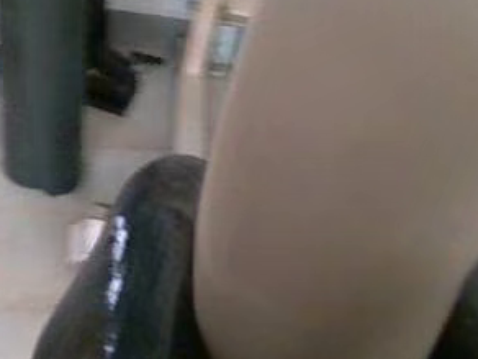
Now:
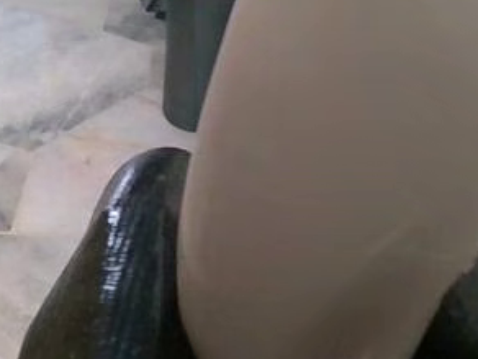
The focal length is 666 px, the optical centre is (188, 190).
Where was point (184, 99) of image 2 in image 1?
[23, 156]
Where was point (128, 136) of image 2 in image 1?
out of view
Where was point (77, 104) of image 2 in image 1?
out of view
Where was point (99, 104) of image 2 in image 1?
out of view
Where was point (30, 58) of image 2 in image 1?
out of view
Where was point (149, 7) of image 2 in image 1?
out of view
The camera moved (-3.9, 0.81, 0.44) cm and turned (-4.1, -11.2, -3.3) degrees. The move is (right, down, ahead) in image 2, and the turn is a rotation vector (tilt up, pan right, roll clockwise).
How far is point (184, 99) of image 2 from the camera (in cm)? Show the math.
Match in image 1: (23, 156)
Lens distortion: small
Corrected for the turn = (23, 156) rotated by (4.1, 11.2, 3.3) degrees = (159, 104)
Parallax in x = 159 - 184 = -25 px
Pixels from centre = 159 - 188 = -29 px
Depth = (focal length · move right - pixels from centre · move ahead) / parallax = (666 · (-3.9) - (-29) · 0.44) / (-25) = (-2597.4 - (-12.76)) / (-25) = -2584.64 / (-25) = 103.4 cm
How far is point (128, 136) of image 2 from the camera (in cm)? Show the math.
Match in image 1: out of view, so can't triangulate
Estimated depth ≈ 107.8 cm
